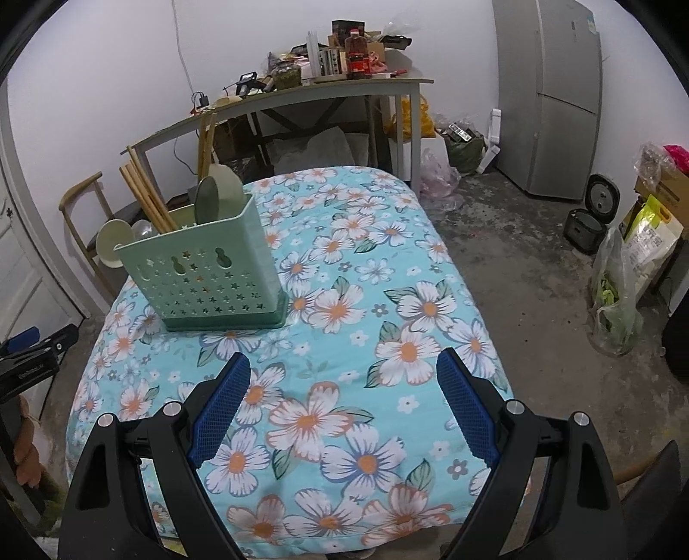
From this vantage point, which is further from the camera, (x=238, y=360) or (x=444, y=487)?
(x=444, y=487)

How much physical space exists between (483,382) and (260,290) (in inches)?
9.07

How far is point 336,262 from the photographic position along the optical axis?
35.6 cm

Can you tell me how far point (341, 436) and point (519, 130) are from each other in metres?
2.043

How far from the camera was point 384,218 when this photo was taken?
0.416 meters

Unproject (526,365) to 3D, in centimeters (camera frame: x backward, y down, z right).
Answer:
(-68.8, 26.4, 61.0)

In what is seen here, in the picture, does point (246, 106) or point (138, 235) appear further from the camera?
point (246, 106)

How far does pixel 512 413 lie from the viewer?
0.210 feet

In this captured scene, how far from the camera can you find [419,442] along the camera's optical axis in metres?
0.187

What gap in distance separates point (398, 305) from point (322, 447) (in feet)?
0.561

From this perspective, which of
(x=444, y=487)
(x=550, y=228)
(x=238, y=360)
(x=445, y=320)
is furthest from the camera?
(x=550, y=228)

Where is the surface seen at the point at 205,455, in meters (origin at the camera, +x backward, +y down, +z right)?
(-0.061, 0.053, -0.042)

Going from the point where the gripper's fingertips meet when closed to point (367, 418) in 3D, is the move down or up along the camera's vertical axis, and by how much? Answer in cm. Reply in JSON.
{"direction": "down", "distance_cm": 7.8}

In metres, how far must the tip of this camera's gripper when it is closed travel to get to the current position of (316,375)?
0.127

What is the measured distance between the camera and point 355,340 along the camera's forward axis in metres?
0.268

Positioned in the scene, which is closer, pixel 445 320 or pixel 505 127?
pixel 445 320

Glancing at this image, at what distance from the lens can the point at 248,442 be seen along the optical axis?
0.655 ft

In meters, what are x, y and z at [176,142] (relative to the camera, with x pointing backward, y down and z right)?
(-1.553, -1.109, -1.282)

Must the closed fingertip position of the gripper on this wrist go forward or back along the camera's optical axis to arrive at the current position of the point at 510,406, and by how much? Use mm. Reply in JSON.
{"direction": "back", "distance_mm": 62}

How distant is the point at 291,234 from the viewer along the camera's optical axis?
1.382 ft

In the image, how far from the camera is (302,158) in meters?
1.206

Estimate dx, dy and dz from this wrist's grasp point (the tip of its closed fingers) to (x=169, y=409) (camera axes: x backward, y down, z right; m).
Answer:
(0.065, 0.003, -0.056)

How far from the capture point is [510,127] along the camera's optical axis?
4.551 feet

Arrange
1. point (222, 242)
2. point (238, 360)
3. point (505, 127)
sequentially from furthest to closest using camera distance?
point (505, 127), point (222, 242), point (238, 360)

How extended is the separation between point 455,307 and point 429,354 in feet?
0.231

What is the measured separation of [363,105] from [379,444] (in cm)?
185.7

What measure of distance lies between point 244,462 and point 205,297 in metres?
0.180
